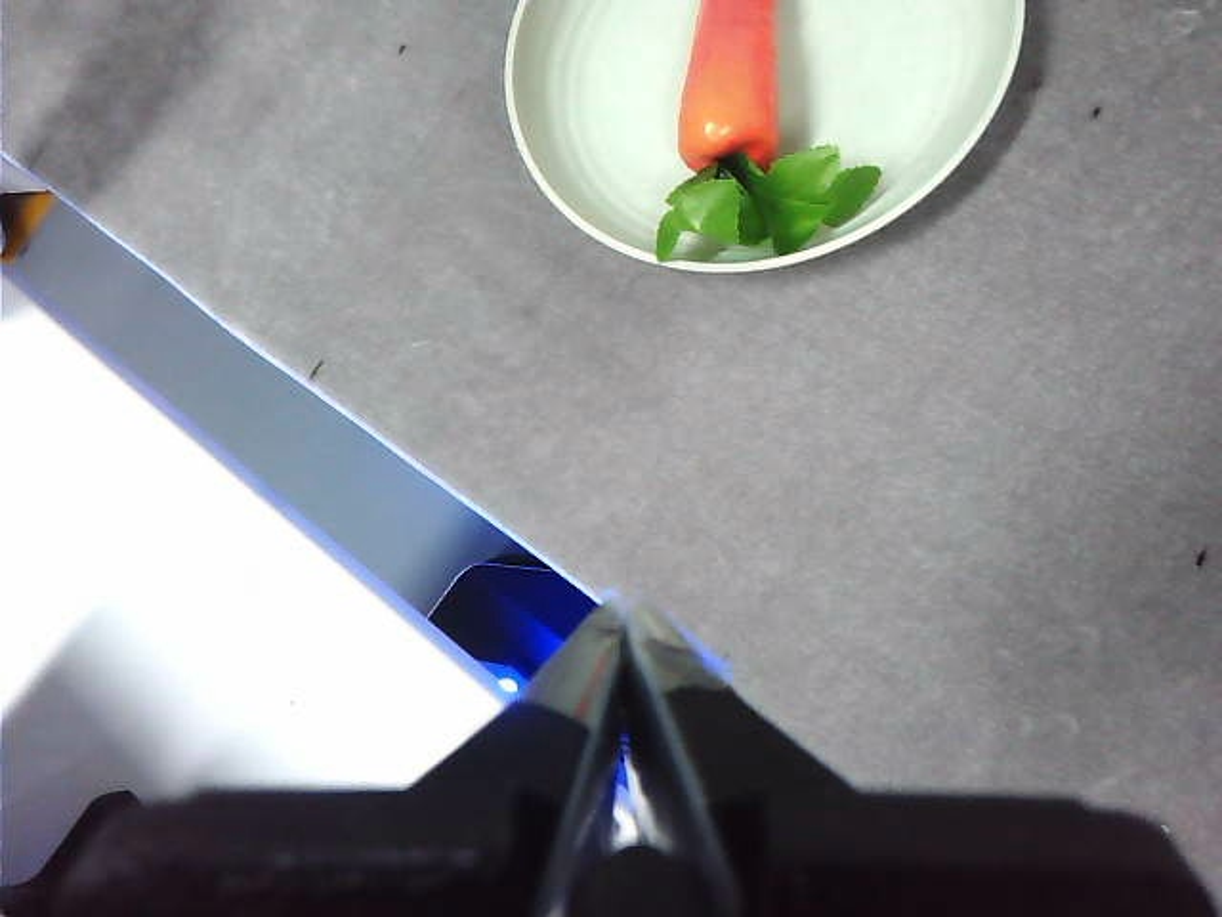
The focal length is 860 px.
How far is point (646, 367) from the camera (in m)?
0.347
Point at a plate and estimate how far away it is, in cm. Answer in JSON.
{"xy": [892, 81], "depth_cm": 34.2}
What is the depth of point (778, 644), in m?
0.312
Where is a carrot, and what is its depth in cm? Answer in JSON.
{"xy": [728, 115], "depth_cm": 31.4}
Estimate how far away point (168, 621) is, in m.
0.380
